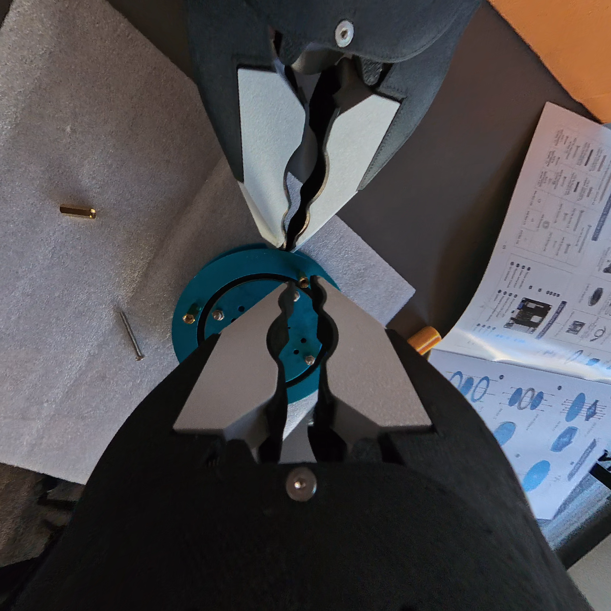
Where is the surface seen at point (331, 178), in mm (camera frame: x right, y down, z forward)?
(12, -61, 123)

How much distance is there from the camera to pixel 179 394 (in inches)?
2.86

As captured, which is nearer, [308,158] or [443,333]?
[308,158]

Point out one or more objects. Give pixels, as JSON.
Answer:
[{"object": "brass standoff", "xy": [303, 281]}]

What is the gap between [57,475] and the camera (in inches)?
8.38

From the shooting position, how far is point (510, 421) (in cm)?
28.8

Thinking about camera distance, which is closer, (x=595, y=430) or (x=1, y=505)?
(x=595, y=430)

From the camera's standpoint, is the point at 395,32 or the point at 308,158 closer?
the point at 395,32

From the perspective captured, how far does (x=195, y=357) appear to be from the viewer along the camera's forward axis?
8.5 cm

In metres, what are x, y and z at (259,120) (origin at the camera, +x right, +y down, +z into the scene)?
(-0.017, -0.070, 0.097)

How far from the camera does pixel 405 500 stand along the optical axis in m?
0.048

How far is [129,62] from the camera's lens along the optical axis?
136 millimetres

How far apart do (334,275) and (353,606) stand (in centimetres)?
17.6

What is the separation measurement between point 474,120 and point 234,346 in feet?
0.734

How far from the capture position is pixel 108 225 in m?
0.160

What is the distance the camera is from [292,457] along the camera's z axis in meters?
0.258

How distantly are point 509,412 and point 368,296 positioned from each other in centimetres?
22.6

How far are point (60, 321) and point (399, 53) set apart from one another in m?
0.235
